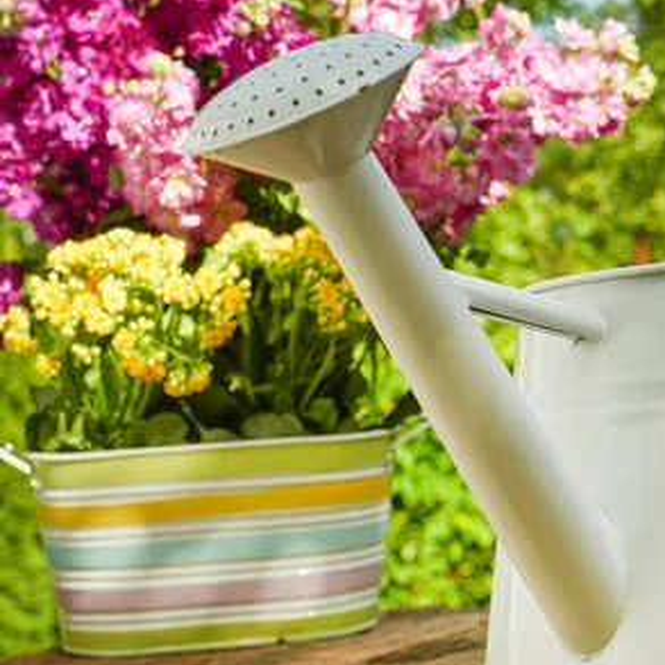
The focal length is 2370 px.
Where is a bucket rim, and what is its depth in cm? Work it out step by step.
Pixel: (212, 448)
Edges: (26, 457), (398, 434)
Size in the image = sqrt((398 - 26)^2 + (457 - 434)^2) = 373 px
True size ≈ 24.2 cm
Depth = focal length * true size / size in the image = 2370 * 24.2 / 373 = 153.8 cm
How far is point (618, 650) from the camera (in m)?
1.285
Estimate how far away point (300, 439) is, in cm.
153.3
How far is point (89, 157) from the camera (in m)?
1.605
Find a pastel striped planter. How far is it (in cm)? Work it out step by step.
Pixel: (214, 541)
Edges: (51, 554), (386, 527)
Size in the image = sqrt((386 - 51)^2 + (554 - 527)^2) = 336 px
True size ≈ 21.8 cm
Depth = focal length * true size / size in the image = 2370 * 21.8 / 336 = 153.8 cm
